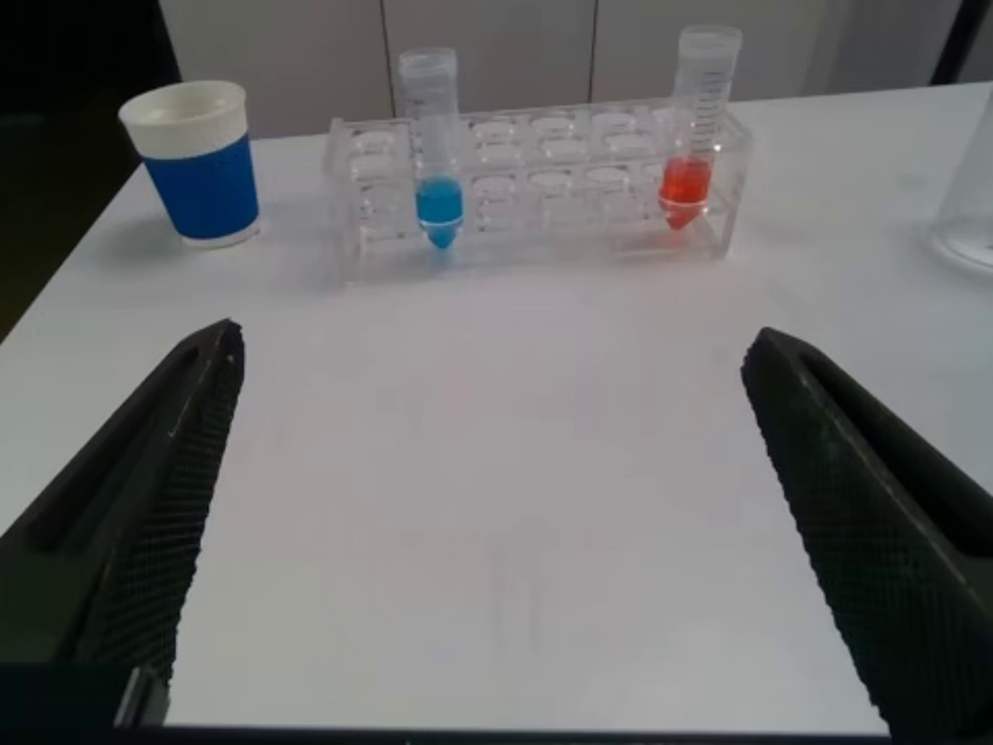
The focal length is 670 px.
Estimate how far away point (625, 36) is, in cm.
122.7
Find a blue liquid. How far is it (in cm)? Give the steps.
Position in the image: (439, 210)
Opposite edges: (439, 176), (439, 247)
Span in pixels = 247 - 176 = 71 px
Actual span ≈ 4.2 cm
Depth = focal length × actual span / span in pixels = 670 × 4.2 / 71 = 39.6 cm
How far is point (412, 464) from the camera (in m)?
0.301
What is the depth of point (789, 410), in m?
0.104
